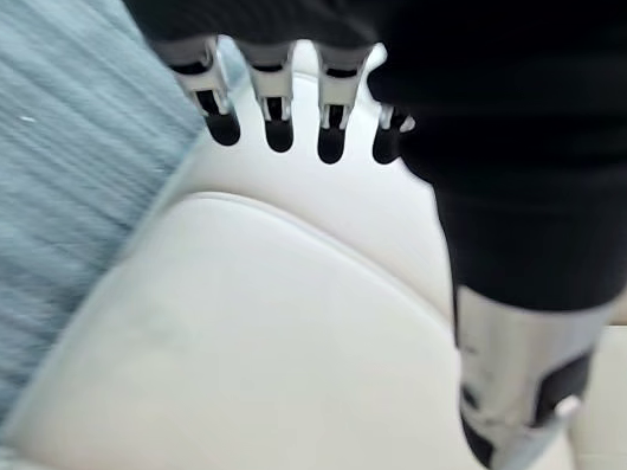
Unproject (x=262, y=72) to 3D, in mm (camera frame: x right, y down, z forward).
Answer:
(-19, -59, 129)

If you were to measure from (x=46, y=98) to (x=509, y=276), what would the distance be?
67.1 cm

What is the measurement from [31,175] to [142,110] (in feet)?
0.689

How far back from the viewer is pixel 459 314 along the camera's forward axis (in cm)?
7.9

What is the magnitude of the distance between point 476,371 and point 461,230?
42 millimetres

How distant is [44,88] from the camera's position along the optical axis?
1.776 feet

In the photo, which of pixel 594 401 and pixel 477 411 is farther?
pixel 594 401

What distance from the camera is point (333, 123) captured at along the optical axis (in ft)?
0.519

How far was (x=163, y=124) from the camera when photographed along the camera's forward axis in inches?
25.57

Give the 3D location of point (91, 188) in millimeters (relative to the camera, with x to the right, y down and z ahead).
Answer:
(-326, -68, 539)

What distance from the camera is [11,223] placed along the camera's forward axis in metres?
0.464

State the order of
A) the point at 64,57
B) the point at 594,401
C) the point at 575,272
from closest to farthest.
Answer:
1. the point at 575,272
2. the point at 594,401
3. the point at 64,57

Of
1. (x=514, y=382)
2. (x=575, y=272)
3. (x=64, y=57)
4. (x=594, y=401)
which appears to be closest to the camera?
(x=575, y=272)

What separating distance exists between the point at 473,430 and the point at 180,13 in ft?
0.397

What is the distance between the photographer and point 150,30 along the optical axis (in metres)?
0.078

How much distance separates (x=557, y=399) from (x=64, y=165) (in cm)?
62.1

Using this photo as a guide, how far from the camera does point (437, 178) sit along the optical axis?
6.0 cm

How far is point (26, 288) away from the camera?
45.3 cm

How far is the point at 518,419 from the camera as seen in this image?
0.085 m

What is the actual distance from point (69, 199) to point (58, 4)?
34.4 centimetres

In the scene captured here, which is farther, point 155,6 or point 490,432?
point 490,432

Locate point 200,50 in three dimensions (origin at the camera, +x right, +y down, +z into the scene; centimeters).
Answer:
(-3.2, -5.3, 10.3)
